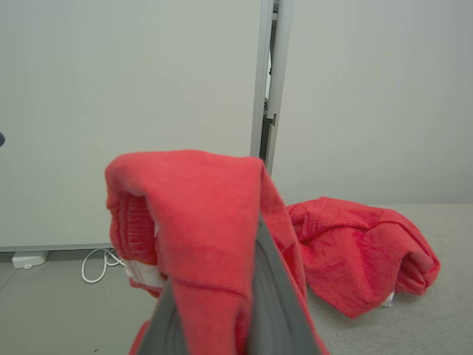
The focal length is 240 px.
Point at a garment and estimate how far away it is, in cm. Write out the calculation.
Position in the image: (370, 258)
Edge pixels: (355, 202), (381, 303)
Size in the image = sqrt((381 - 355)**2 + (303 - 202)**2) = 104 px
True size ~ 11.7 cm
Depth = focal length * true size / size in the image = 240 * 11.7 / 104 = 27.0 cm
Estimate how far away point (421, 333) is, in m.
0.24
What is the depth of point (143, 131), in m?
0.66
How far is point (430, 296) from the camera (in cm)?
27.9
